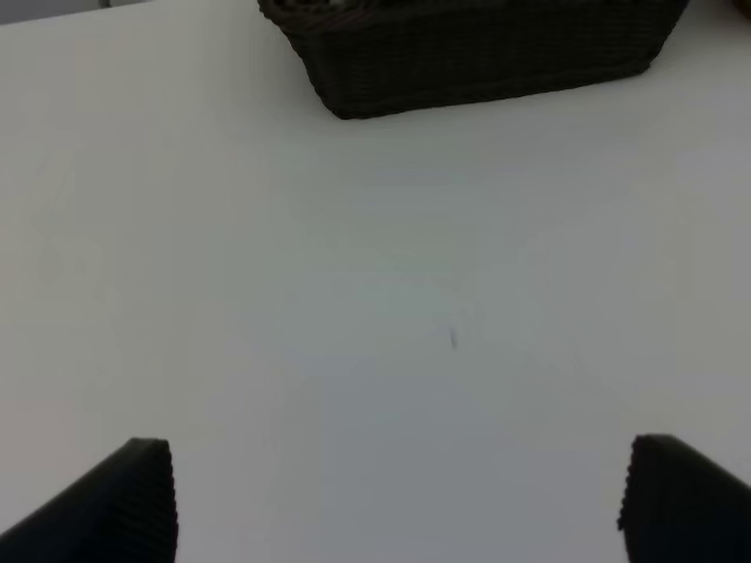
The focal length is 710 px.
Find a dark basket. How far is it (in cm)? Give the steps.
Pixel: (471, 59)
Opposite edges: (302, 59), (654, 59)
Apparent span = 654 - 302 = 352 px
True span ≈ 24.1 cm
Distance = focal length · true span / apparent span = 710 · 24.1 / 352 = 48.6 cm
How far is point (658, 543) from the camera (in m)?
0.10
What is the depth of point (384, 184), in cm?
47.8
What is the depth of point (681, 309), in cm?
41.0
